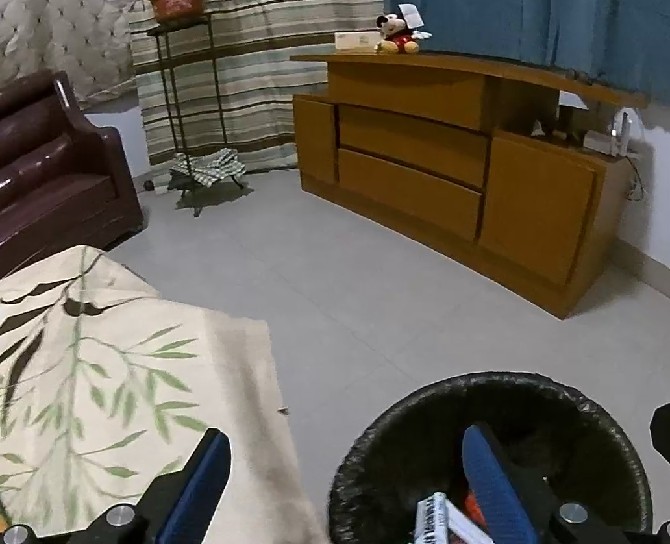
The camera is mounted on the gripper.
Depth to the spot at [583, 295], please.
116.9 centimeters.

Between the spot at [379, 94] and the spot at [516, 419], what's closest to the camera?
The spot at [516, 419].

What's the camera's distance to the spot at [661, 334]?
98.8 centimeters.

